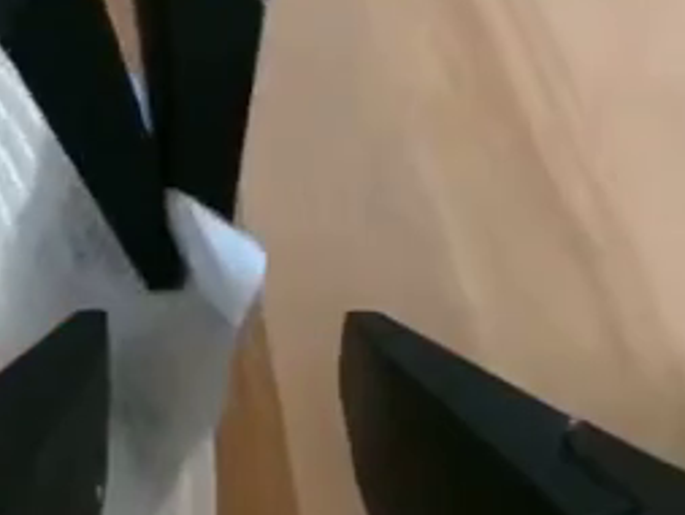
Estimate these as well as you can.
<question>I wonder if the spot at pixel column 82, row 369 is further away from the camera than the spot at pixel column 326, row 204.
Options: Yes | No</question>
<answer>No</answer>
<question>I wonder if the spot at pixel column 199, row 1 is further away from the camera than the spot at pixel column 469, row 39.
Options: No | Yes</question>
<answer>No</answer>
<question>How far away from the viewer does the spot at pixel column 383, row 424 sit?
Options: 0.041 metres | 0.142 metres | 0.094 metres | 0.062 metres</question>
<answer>0.094 metres</answer>
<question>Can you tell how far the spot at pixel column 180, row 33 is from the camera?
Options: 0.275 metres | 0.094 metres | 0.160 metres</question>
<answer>0.094 metres</answer>
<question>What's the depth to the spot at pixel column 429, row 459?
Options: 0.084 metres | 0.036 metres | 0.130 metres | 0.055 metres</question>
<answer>0.084 metres</answer>
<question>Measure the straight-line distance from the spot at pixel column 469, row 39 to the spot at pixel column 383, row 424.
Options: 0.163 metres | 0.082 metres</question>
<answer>0.163 metres</answer>
